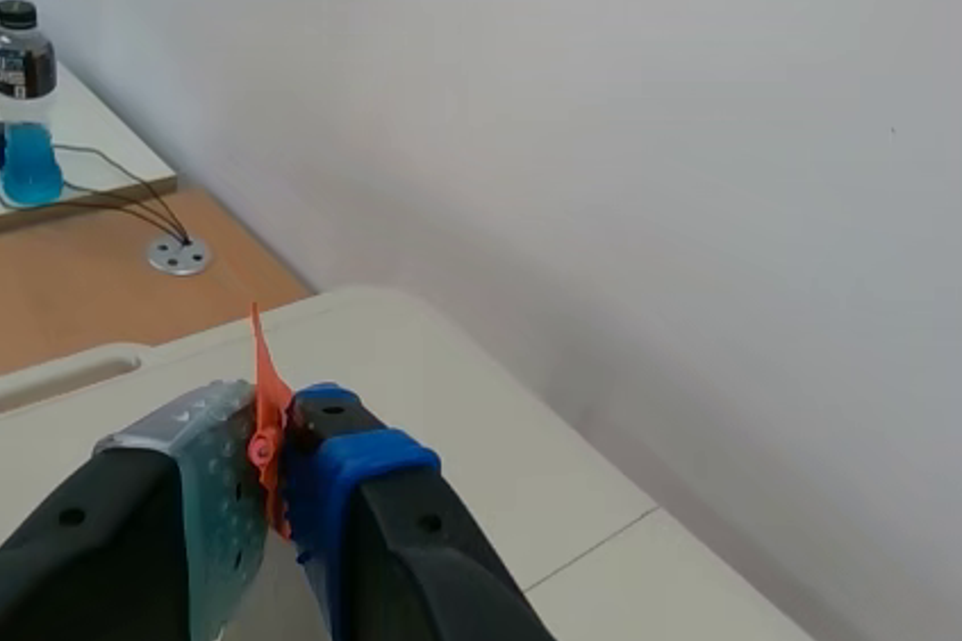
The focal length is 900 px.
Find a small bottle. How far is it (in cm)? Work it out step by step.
Pixel: (19, 51)
Endpoints: (19, 0), (31, 204)
Apparent span = √((31 − 19)² + (204 − 0)²) = 204 px
Real span ≈ 22.5 cm
Depth = focal length × real span ÷ apparent span = 900 × 22.5 ÷ 204 = 99.3 cm
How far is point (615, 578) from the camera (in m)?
0.51
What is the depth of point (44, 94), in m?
0.96
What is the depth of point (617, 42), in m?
0.62
